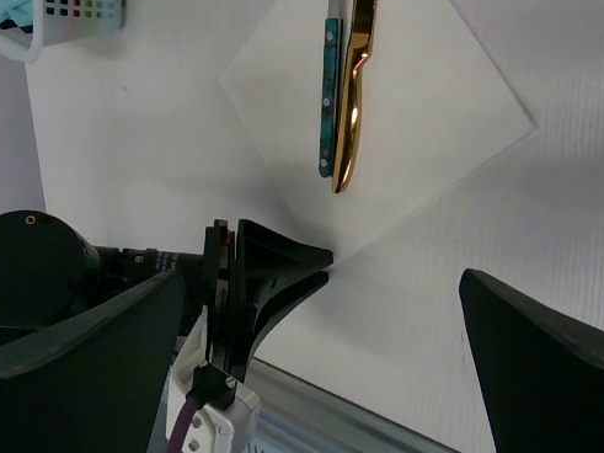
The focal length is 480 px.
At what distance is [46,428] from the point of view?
80mm

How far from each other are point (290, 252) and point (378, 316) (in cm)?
8.6

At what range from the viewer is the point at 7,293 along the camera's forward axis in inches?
9.00

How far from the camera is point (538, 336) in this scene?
95 mm

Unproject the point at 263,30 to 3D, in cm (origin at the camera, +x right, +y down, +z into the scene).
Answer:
(-3.1, -16.1, 39.4)

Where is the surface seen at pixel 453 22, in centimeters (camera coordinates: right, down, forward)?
(9.2, -12.4, 28.6)

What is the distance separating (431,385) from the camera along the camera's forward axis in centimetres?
35.4

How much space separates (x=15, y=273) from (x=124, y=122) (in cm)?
38.1

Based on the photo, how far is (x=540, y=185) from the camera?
27.0cm

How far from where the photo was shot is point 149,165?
0.556m

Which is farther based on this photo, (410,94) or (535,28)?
(410,94)

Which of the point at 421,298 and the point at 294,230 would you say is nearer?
the point at 421,298

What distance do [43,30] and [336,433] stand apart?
0.453m

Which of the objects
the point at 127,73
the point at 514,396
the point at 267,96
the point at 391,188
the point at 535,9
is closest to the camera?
the point at 514,396

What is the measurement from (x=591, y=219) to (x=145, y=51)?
0.456 m

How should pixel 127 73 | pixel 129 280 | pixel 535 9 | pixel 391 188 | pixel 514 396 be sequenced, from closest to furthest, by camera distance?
pixel 514 396
pixel 535 9
pixel 129 280
pixel 391 188
pixel 127 73

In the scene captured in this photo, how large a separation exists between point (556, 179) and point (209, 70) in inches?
12.59

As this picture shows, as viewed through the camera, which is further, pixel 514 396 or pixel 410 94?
pixel 410 94

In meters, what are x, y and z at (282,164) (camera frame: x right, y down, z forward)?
(-0.016, -0.053, 0.410)

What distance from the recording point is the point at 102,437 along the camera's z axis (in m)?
0.099

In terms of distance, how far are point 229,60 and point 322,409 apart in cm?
32.5

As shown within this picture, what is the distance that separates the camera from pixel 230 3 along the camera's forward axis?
41.5 centimetres

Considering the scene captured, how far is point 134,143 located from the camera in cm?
56.9
